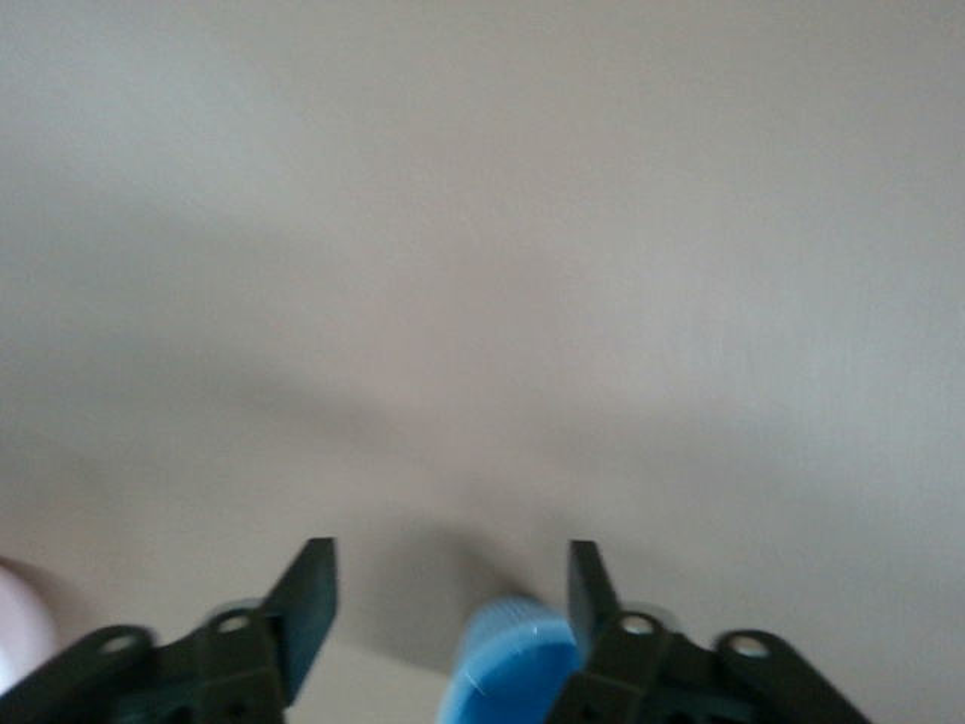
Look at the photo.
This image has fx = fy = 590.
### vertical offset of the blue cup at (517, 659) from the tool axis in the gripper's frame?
down by 7.2 centimetres

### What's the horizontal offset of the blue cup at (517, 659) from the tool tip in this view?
right by 2.4 centimetres

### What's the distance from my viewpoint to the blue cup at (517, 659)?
around 25.4 centimetres

